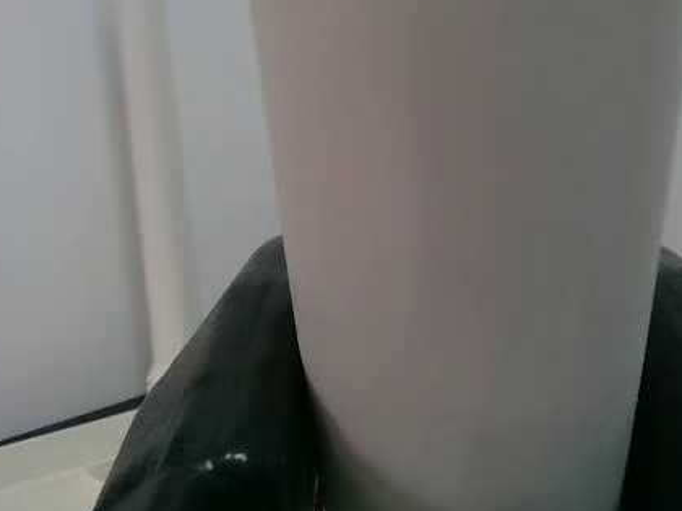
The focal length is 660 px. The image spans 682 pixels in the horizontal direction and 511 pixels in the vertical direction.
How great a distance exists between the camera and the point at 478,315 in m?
0.053

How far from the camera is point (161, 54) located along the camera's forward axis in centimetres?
42.4

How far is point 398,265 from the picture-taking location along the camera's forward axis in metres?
0.054

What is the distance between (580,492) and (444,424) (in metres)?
0.016

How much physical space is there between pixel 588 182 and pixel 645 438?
0.090 feet

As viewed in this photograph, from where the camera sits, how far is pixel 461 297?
5.3cm

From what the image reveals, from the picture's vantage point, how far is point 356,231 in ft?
0.179

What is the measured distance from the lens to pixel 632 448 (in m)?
0.064

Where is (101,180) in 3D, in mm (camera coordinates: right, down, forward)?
(-169, -54, 476)

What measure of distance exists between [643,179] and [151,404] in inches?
1.86

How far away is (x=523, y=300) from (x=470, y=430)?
0.042 feet

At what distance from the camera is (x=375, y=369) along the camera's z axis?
0.058 meters

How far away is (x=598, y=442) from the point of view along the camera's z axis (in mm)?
60

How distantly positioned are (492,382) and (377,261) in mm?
14

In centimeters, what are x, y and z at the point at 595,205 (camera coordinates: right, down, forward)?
(2.1, -0.4, 5.1)

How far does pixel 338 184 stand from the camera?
5.4 cm

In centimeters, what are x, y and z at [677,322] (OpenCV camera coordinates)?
(3.3, 0.7, 6.2)
